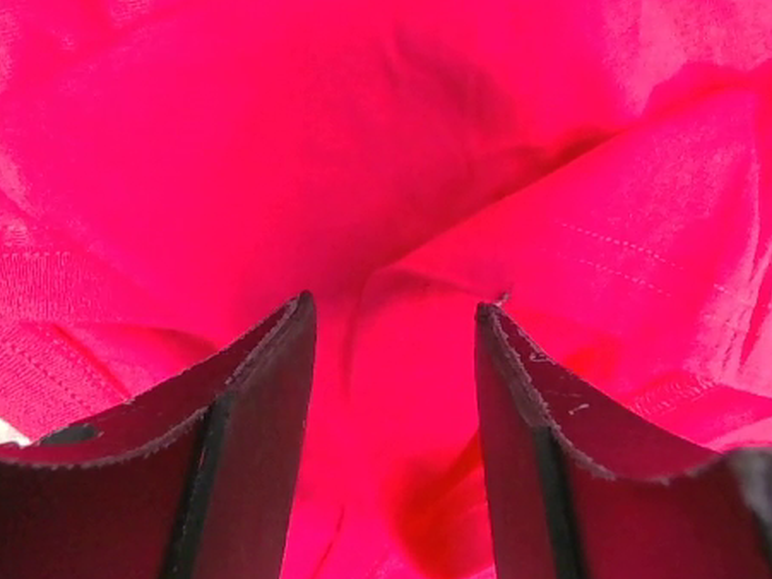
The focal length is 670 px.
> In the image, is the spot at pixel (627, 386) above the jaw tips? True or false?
False.
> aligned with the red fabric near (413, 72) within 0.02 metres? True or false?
False.
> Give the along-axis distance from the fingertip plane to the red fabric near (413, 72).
35 millimetres.
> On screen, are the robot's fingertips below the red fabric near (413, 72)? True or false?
True.
